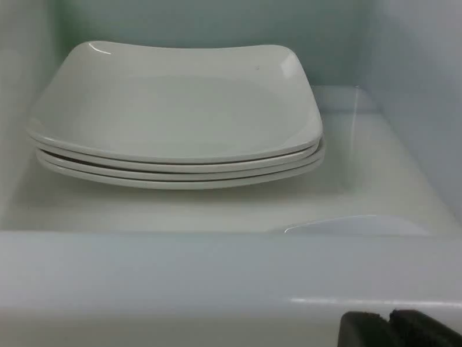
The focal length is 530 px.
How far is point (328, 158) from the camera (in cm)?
46.7
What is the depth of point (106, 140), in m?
0.428
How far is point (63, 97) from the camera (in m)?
0.467
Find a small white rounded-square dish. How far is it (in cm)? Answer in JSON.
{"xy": [140, 104], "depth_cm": 48.9}
